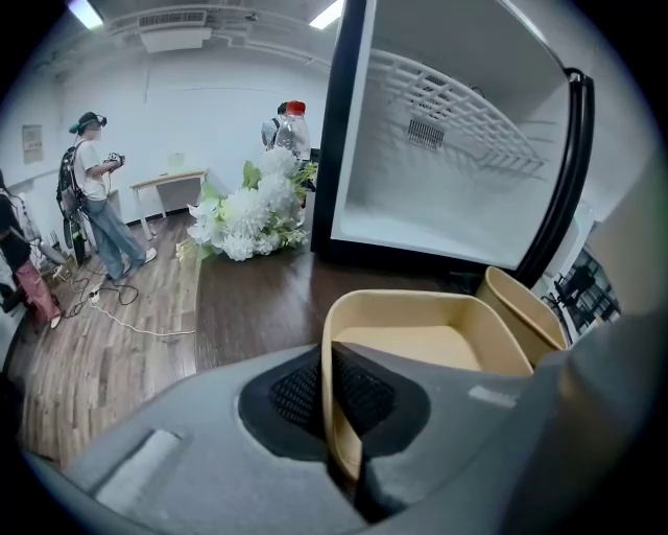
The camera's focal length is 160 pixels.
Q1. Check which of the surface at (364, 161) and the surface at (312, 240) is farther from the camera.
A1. the surface at (364, 161)

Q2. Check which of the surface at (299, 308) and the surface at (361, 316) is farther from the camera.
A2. the surface at (299, 308)

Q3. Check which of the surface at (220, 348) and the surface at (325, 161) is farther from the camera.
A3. the surface at (325, 161)

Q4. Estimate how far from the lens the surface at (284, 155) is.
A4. about 16.7 cm

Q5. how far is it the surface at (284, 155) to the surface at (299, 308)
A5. about 18.1 cm

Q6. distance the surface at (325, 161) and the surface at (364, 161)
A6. about 22.7 cm

